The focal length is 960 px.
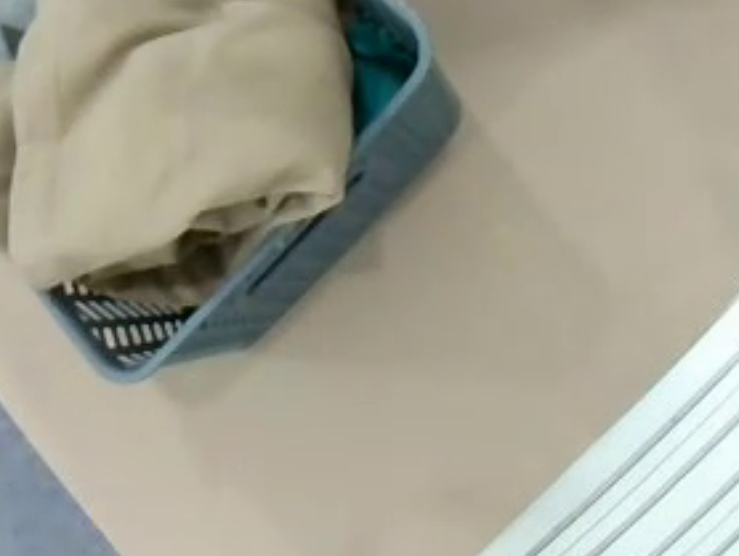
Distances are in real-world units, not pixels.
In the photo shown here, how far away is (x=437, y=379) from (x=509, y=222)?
0.09 m

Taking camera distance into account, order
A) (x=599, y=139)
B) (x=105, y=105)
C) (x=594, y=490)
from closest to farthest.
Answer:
(x=105, y=105), (x=599, y=139), (x=594, y=490)

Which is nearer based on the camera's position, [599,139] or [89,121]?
[89,121]

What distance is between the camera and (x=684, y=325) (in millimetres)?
491

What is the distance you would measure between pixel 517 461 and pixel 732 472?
0.14 metres

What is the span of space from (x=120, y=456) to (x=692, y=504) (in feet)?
1.14

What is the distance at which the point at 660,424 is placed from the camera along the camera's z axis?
0.56 metres

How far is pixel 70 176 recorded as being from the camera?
0.39 m

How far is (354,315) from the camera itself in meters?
0.54

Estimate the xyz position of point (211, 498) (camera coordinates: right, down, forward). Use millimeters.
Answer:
(-92, 130, 552)

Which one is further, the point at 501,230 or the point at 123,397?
the point at 123,397

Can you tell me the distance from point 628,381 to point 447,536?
0.13m

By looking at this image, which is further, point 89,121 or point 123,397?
point 123,397

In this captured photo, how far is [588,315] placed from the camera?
0.51 metres

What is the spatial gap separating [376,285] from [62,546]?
98.8cm

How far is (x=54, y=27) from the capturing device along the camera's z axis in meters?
0.41

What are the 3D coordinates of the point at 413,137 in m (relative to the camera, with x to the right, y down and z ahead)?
(0.022, -0.068, 0.464)

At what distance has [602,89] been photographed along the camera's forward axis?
507mm

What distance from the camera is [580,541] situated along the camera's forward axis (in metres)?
0.56

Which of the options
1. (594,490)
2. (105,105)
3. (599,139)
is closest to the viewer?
(105,105)

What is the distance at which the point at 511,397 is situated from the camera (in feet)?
1.70

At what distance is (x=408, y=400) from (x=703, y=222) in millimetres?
188

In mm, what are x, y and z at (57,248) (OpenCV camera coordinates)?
(-131, -12, 390)
